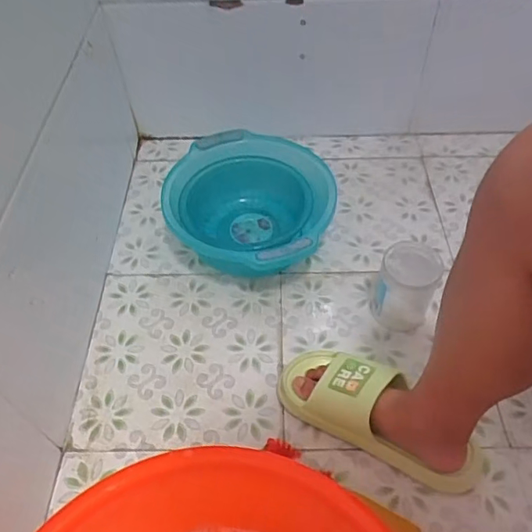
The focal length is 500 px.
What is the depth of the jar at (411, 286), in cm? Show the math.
Opposite edges: (421, 243), (390, 329)
Physical size ≈ 14.0 cm
Apparent size = sqrt((421 - 390)^2 + (329 - 243)^2) = 91 px
Distance = focal length * physical size / apparent size = 500 * 14.0 / 91 = 76.9 cm
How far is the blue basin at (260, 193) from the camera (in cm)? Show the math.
Opposite edges: (161, 200), (337, 200)
Physical size ≈ 32.0 cm
Apparent size = 337 - 161 = 176 px
Distance = focal length * physical size / apparent size = 500 * 32.0 / 176 = 90.9 cm
